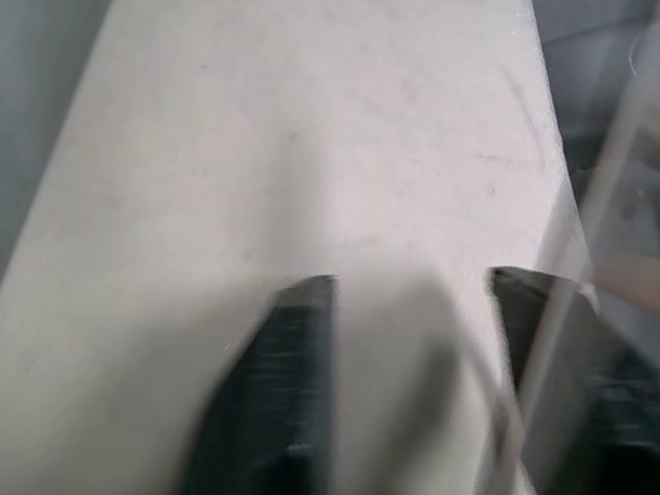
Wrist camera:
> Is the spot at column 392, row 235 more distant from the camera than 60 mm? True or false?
True.
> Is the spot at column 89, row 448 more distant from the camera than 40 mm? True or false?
True.
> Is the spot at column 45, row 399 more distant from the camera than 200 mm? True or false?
False.
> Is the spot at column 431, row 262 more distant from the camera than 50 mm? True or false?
True.
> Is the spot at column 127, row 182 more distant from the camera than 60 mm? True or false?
True.
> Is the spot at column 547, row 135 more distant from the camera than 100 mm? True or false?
True.
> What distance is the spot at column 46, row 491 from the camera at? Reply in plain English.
About 86 mm from the camera.
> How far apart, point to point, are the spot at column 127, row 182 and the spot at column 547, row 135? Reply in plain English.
roughly 96 mm
